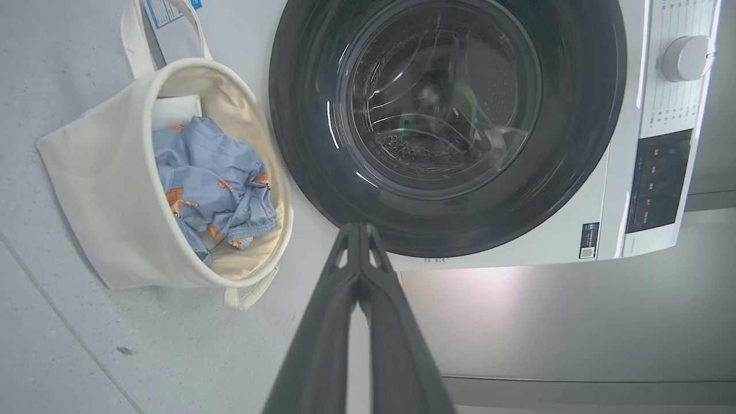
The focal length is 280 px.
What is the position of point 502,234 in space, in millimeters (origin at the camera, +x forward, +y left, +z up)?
(453, -217, -52)

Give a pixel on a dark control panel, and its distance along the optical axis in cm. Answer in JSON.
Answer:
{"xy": [658, 178], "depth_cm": 40.7}

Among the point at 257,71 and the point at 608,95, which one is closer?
the point at 608,95

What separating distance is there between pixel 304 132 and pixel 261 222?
161mm

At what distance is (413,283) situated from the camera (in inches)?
72.04

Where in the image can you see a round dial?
(686, 57)

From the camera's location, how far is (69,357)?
34.9cm

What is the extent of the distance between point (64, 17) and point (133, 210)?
0.338 m

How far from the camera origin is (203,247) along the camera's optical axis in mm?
363

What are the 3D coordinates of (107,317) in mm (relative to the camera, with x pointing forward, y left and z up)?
(400, 381, -169)

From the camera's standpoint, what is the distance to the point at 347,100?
48.6 cm

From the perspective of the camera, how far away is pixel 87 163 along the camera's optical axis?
319mm

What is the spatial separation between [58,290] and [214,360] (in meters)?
0.322

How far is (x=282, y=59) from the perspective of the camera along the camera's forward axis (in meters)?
0.426

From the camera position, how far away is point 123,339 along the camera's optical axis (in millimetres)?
417

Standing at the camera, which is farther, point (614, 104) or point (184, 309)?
point (184, 309)

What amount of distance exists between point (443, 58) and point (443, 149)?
0.463 ft

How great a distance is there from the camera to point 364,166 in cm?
51.7

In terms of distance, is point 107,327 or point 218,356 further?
point 218,356
